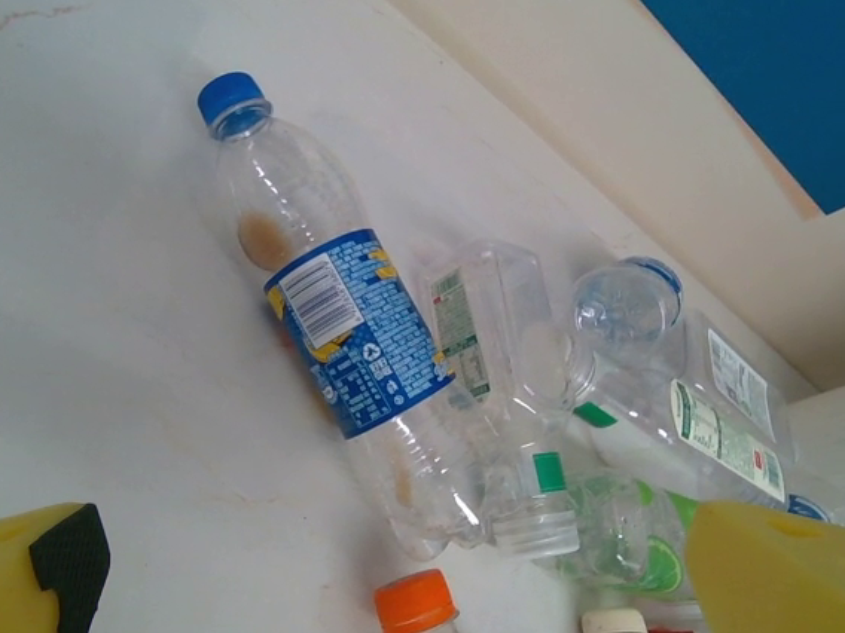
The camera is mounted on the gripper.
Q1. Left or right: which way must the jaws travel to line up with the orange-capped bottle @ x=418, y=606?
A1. right

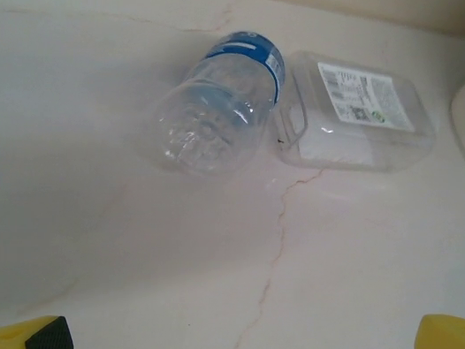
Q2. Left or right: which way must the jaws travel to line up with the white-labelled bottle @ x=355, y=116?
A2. right

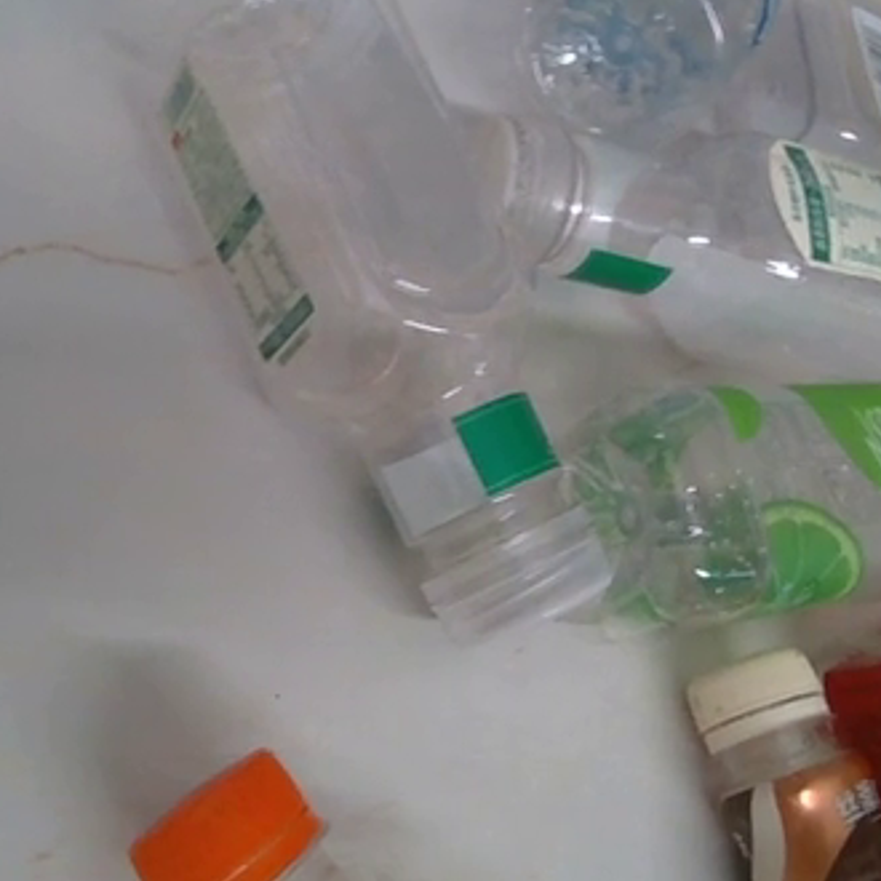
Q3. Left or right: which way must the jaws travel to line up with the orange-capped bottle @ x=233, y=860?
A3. left

